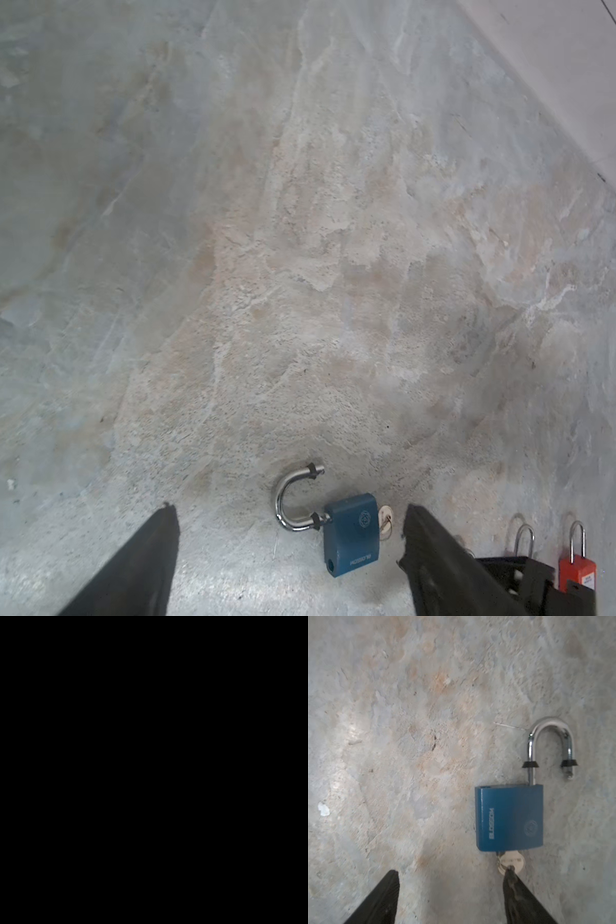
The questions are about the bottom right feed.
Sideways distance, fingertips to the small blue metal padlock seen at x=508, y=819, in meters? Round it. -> That's 0.04m to the right.
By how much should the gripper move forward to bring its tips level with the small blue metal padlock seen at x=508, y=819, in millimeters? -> Roughly 26mm.
